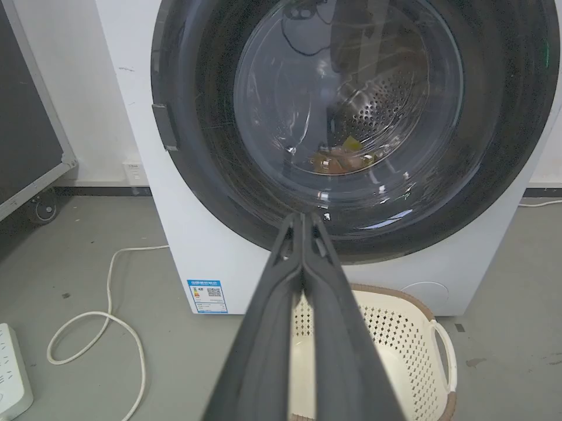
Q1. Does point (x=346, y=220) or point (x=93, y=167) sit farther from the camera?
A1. point (x=93, y=167)

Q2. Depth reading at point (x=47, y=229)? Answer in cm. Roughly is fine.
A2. about 106 cm

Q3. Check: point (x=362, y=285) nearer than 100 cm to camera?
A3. yes

